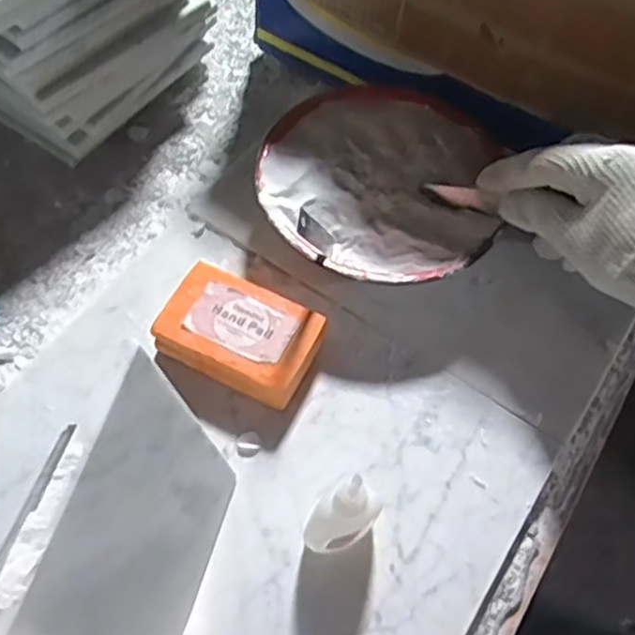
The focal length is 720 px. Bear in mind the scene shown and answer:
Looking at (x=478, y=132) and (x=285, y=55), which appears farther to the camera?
(x=285, y=55)

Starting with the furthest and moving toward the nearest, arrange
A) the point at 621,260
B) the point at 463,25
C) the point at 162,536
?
the point at 463,25, the point at 621,260, the point at 162,536

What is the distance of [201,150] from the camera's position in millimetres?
564

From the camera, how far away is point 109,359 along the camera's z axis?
0.456 meters

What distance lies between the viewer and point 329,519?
0.359 m

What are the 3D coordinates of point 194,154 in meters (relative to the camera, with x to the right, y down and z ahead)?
(-0.095, -0.127, 0.561)

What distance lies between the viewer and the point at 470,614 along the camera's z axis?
390mm

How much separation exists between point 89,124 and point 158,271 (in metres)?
0.129

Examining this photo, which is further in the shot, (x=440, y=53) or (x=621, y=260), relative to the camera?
(x=440, y=53)

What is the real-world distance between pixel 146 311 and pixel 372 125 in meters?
0.201

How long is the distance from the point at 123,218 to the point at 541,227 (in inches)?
11.56

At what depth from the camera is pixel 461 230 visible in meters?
0.468

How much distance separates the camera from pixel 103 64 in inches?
19.84

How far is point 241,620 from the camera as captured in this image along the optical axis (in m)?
0.385

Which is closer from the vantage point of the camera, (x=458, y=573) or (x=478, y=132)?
(x=458, y=573)

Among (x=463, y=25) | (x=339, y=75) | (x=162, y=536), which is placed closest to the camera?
(x=162, y=536)

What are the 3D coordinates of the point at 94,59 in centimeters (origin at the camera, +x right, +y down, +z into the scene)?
(-15.3, -17.6, 49.6)

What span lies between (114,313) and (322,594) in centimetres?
22.0

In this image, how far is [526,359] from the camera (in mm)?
483

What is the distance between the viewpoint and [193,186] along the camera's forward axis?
54.5cm

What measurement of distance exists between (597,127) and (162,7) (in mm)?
313

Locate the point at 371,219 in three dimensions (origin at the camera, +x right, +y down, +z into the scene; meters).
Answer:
(0.036, -0.064, 0.471)

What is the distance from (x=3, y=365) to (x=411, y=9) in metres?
0.357
